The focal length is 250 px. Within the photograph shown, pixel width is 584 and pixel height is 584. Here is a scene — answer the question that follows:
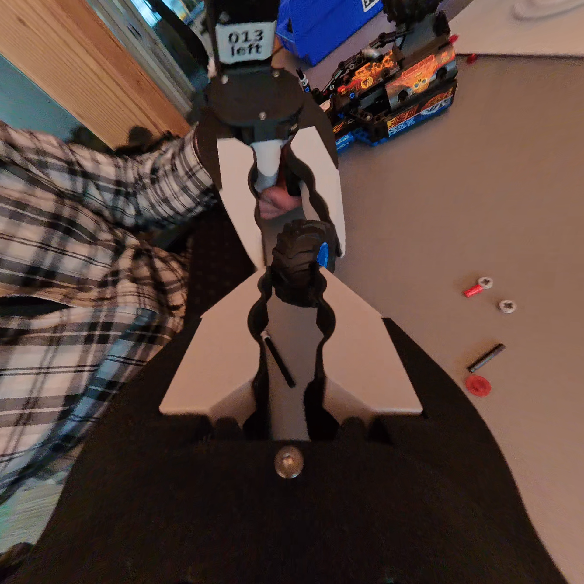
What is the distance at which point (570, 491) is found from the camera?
0.109m

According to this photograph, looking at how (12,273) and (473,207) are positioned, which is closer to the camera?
(473,207)

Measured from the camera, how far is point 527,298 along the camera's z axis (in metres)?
0.149

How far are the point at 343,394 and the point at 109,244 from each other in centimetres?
37.8

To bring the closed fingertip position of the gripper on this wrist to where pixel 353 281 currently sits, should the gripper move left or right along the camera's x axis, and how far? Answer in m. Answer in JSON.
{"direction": "right", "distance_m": 0.054}

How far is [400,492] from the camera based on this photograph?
45mm

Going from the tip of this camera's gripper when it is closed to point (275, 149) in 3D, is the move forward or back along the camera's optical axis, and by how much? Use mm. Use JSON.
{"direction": "forward", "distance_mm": 52}

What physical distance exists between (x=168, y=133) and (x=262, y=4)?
2.036ft

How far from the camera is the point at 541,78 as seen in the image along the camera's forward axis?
8.50 inches

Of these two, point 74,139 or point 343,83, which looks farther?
point 74,139

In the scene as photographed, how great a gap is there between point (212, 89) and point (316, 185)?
107mm

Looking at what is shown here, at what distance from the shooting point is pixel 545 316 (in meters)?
0.141

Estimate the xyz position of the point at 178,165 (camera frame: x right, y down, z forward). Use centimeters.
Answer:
(-15.3, -17.1, 33.1)

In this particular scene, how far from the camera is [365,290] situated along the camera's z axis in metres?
0.207

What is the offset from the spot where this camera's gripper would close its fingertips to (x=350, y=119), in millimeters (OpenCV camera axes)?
(66, -180, 125)

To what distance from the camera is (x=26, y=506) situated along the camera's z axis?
1.211 meters

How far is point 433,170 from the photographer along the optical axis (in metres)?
0.229

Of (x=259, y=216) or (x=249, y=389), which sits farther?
(x=259, y=216)

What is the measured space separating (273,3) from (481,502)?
0.794 ft

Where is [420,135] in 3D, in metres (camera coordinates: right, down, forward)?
(0.136, -0.165, 0.258)

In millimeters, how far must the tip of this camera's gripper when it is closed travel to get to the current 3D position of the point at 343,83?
240

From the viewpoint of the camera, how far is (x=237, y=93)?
0.183 meters

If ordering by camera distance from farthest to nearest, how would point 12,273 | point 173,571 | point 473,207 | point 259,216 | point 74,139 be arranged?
point 74,139
point 12,273
point 473,207
point 259,216
point 173,571

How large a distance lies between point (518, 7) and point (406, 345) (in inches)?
16.54

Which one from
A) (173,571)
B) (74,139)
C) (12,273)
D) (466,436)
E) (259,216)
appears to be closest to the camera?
(173,571)

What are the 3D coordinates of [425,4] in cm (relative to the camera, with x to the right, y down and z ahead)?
(11.0, -23.7, 20.2)

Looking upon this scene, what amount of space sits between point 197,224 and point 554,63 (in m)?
0.425
